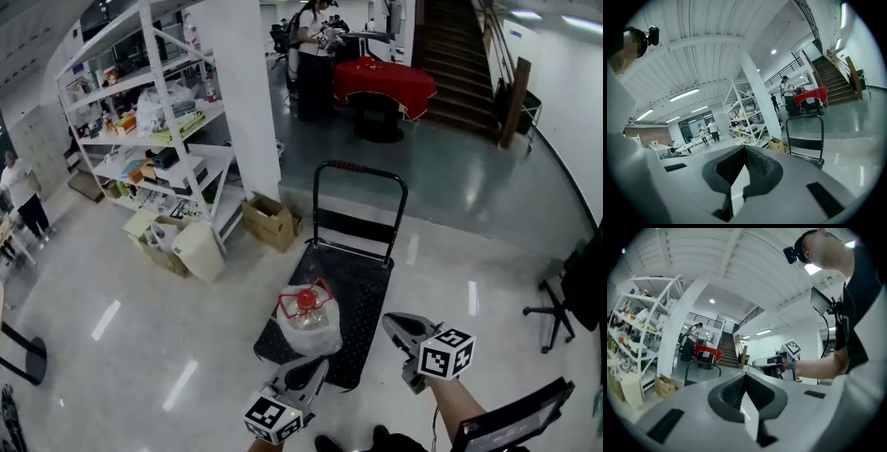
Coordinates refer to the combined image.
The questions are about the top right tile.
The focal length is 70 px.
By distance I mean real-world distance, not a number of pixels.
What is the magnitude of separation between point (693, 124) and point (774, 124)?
6.625m

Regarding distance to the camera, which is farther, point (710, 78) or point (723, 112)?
point (723, 112)

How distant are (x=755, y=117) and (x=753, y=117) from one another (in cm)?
9.8

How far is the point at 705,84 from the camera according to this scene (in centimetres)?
245.1

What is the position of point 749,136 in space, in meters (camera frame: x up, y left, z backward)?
(-0.878, -0.164, -2.420)

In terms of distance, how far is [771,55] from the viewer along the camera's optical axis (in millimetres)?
4878

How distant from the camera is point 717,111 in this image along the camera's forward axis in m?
5.804

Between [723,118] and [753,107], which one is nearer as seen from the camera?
[753,107]

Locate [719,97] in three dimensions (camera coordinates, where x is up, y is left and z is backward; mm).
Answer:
(1197, 1847, -4658)

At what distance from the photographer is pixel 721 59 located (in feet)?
5.354

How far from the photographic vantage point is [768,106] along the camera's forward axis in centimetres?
148.8

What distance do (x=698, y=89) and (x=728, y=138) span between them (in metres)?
3.235

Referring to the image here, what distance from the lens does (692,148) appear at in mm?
3931

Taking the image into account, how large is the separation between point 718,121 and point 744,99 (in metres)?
4.951

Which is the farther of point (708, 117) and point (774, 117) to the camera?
point (708, 117)

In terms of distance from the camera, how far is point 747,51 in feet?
4.661

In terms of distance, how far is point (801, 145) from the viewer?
68.4cm

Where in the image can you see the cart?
(806, 142)
